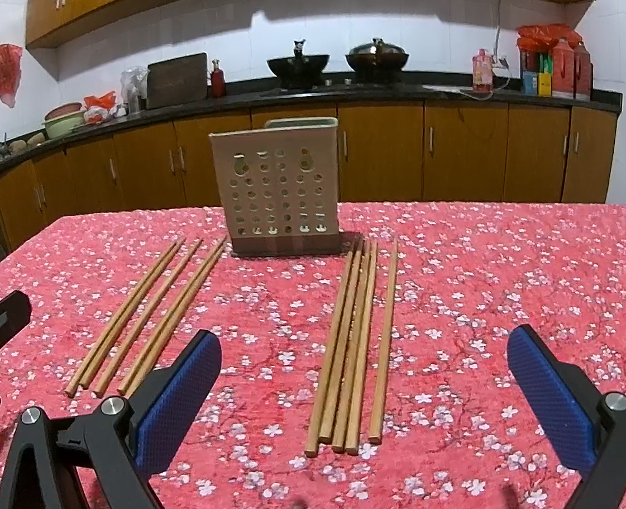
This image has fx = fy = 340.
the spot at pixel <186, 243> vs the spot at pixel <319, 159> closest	The spot at pixel <319, 159>.
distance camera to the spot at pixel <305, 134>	32cm.
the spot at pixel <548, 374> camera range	7cm.
